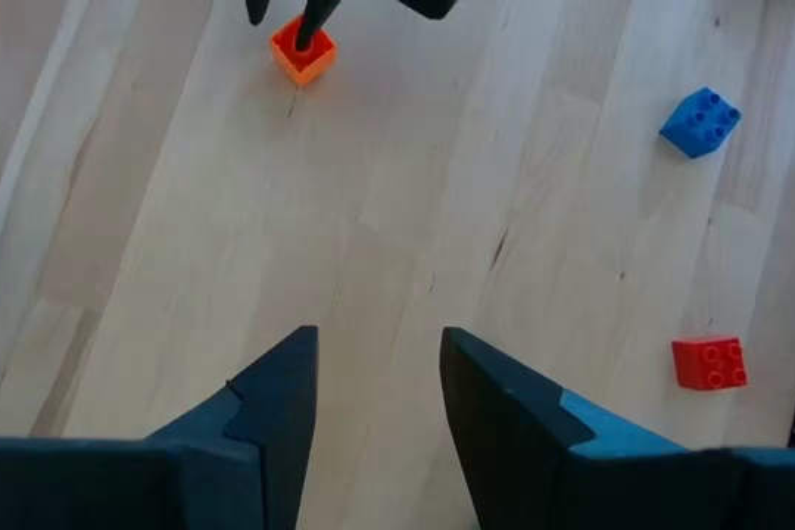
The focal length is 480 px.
Prompt: Dragging the small red block at (708, 355) to the right in the image: toward the centre or away from the centre?
Response: away from the centre

Prompt: If you reflected this image in a mirror held along its side edge, would the reflection show the small red block at (708, 355) to the left or right of the small orange block at (306, 64)?
Response: left

Prompt: Pulling a blind down over this picture from the top, which disappears first: the small red block at (708, 355) or the small orange block at (306, 64)?
Response: the small orange block

